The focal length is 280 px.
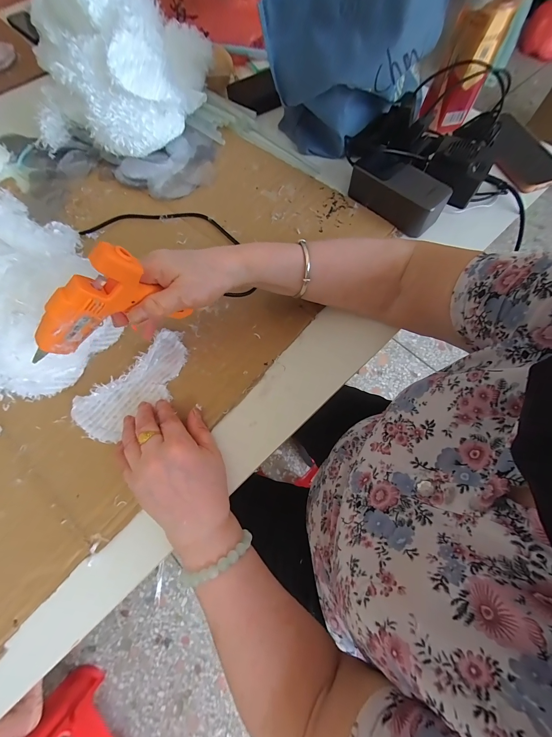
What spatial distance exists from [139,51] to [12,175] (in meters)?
0.30

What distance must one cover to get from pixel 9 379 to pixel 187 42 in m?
0.58

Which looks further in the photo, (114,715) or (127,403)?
(114,715)

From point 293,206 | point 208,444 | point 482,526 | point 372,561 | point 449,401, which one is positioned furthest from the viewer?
point 293,206

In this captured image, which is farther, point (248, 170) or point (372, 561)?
point (248, 170)

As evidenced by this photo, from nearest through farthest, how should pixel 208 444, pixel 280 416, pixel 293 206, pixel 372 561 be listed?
1. pixel 372 561
2. pixel 208 444
3. pixel 280 416
4. pixel 293 206

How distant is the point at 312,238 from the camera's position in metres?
0.42

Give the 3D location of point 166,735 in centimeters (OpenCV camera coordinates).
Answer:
(-31.9, 106.6, 82.7)

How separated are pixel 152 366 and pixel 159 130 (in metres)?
0.40

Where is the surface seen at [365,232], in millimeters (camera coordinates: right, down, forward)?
(131, -198, 415)

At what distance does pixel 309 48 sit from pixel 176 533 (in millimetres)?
558

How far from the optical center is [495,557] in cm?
17.2

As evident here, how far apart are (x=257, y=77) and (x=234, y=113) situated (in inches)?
4.40

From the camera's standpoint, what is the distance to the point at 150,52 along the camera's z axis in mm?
417

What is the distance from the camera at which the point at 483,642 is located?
14.5 cm

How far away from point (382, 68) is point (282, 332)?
344 mm

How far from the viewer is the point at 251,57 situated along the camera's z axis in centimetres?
58.2

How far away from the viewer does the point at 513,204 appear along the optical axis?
415mm

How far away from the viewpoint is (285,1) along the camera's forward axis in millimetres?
331

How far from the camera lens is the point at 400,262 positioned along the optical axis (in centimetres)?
29.6

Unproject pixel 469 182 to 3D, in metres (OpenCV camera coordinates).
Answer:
(0.259, -0.250, 0.382)

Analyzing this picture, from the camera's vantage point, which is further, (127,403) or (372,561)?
(127,403)

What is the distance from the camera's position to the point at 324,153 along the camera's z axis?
46.8cm
